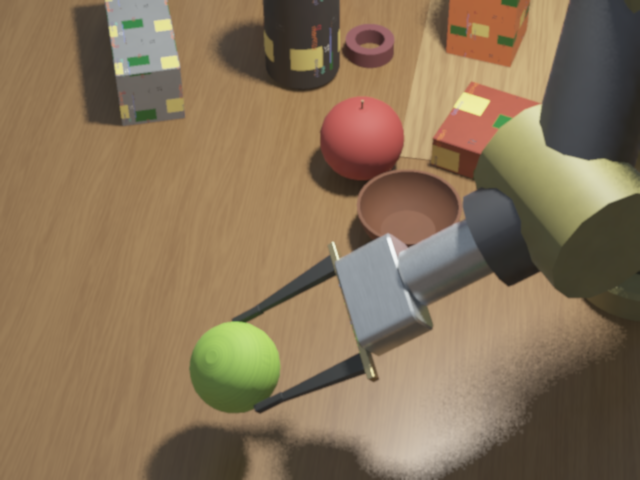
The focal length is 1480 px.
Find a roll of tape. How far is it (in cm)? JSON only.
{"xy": [369, 54], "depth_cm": 157.4}
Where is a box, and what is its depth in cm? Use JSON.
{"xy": [145, 61], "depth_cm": 149.2}
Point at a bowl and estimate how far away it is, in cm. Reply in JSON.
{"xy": [408, 205], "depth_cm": 143.4}
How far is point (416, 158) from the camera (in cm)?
148.9
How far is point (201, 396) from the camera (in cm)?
118.6
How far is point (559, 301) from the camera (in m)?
1.357
